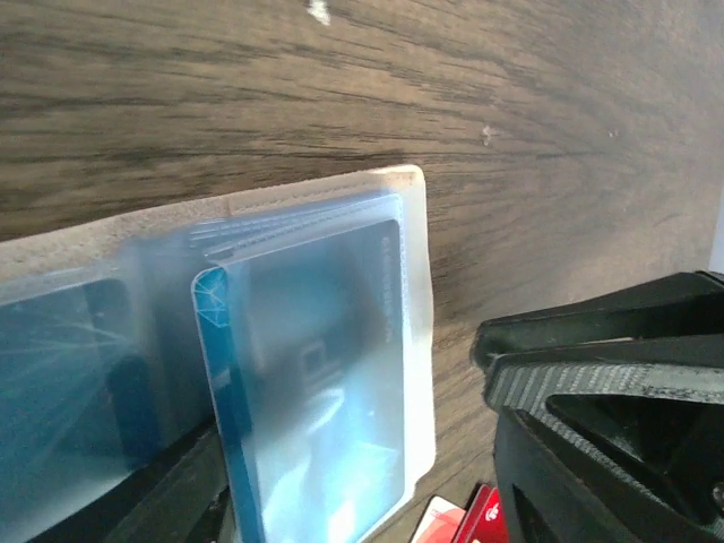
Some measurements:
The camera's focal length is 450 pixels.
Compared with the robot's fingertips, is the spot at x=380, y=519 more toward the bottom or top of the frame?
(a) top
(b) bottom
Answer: b
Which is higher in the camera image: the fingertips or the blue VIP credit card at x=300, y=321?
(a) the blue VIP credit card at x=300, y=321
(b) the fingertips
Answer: a
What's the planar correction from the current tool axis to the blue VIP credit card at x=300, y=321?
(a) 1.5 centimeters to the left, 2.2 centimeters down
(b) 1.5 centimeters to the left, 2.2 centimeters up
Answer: b
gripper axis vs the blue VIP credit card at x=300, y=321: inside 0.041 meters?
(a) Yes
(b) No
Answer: a
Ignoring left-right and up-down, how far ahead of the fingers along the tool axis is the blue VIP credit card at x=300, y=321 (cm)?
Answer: 1.2 centimeters
